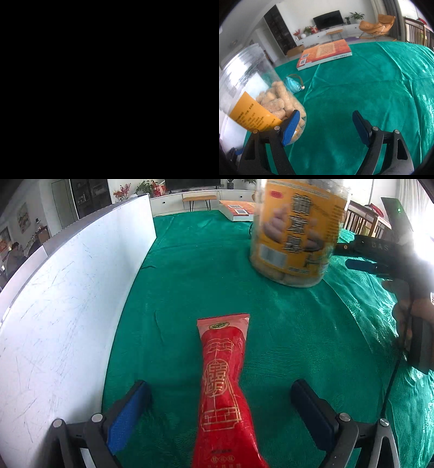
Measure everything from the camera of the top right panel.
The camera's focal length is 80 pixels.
Estimate the real-world distance between the orange book at pixel (325, 54) and the cloth at pixel (380, 87). In mm, please. Return JSON.
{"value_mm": 219}

Report the depth value at the cloth at pixel (380, 87). In mm, please. Return JSON.
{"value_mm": 133}

distance from camera to the orange book at pixel (325, 54) in mm? Return JSON.
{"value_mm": 280}

what is distance of pixel (369, 55) to the camera
In mm, please. Return JSON.
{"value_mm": 215}

